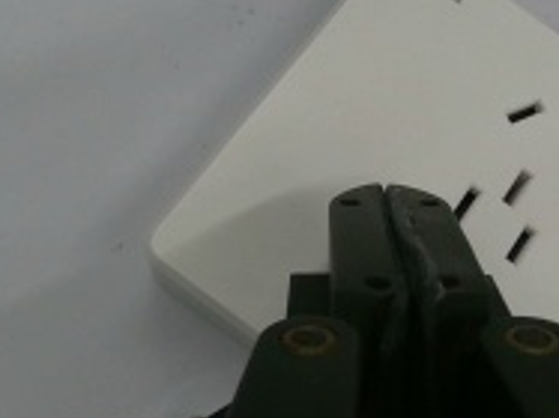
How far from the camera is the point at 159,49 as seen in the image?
0.493 ft

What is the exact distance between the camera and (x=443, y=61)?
12.6 cm

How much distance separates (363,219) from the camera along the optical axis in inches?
3.68

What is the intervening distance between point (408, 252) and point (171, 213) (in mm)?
46

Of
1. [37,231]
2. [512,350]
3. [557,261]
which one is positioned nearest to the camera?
[512,350]

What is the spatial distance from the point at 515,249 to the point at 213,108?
2.83 inches

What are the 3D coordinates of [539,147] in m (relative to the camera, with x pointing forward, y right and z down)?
(0.122, 0.050, -0.012)

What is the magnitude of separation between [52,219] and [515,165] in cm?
9.4

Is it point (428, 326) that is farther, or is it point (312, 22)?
point (312, 22)

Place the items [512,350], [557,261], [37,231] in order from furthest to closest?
[37,231], [557,261], [512,350]

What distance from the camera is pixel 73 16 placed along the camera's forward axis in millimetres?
151

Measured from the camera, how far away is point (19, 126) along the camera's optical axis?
144mm

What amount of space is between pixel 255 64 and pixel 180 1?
0.075ft

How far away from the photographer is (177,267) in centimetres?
11.3

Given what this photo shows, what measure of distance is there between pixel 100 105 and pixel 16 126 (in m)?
0.018

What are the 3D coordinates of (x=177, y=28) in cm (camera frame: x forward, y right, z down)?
(15.2, -2.3, -4.1)

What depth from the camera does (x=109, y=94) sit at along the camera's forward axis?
0.482ft

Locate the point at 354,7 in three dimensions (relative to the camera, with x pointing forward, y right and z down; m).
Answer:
(0.128, 0.015, -0.039)

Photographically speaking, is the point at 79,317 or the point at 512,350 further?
the point at 79,317

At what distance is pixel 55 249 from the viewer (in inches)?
5.41

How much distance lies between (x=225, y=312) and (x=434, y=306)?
0.152 feet

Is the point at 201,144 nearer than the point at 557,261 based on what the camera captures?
No

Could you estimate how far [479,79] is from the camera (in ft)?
0.409
